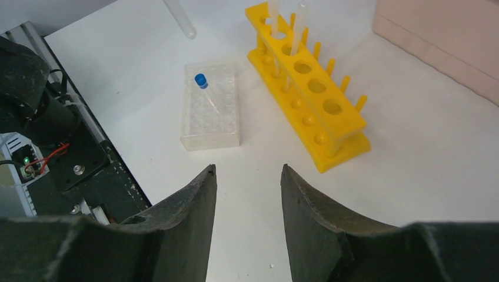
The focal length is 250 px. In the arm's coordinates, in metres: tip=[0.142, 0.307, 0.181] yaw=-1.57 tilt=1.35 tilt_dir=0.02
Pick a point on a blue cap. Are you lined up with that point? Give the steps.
Blue cap: pixel (200, 79)
Where the gripper would land if lowered straight down: (260, 219)
Error right in the picture ≈ -0.067 m
Error up in the picture ≈ 0.152 m
Picture right, in the arm's axes = (cos(yaw), sin(yaw)) = (cos(-1.57), sin(-1.57)) = (0.001, -1.000)
Picture up, in the arm's axes = (-sin(yaw), cos(yaw)) = (1.000, 0.001)
Move = error right * picture right + error up * picture up = -0.067 * (0.001, -1.000) + 0.152 * (1.000, 0.001) = (0.152, 0.067) m
Goal = tip + move = (0.142, 0.307) + (0.152, 0.067) = (0.294, 0.374) m
Distance to move = sqrt(0.152^2 + 0.067^2) = 0.166 m
Lined up (within 0.02 m)? 0.166 >= 0.02, so no
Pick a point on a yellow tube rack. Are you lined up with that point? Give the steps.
Yellow tube rack: pixel (326, 120)
Where the gripper would land if lowered straight down: (260, 219)
Error right in the picture ≈ 0.074 m
Error up in the picture ≈ 0.084 m
Picture right, in the arm's axes = (cos(yaw), sin(yaw)) = (cos(-1.57), sin(-1.57)) = (0.001, -1.000)
Picture up, in the arm's axes = (-sin(yaw), cos(yaw)) = (1.000, 0.001)
Move = error right * picture right + error up * picture up = 0.074 * (0.001, -1.000) + 0.084 * (1.000, 0.001) = (0.084, -0.074) m
Goal = tip + move = (0.142, 0.307) + (0.084, -0.074) = (0.226, 0.233) m
Distance to move = sqrt(0.084^2 + (-0.074)^2) = 0.112 m
Lined up (within 0.02 m)? 0.112 >= 0.02, so no
